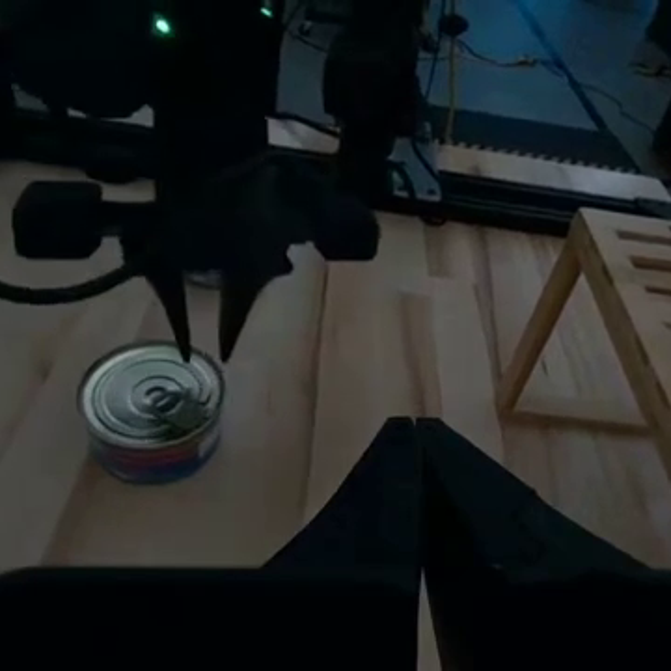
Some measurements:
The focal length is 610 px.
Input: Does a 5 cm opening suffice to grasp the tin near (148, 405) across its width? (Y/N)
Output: N
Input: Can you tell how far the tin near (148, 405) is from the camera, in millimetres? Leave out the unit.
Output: 358
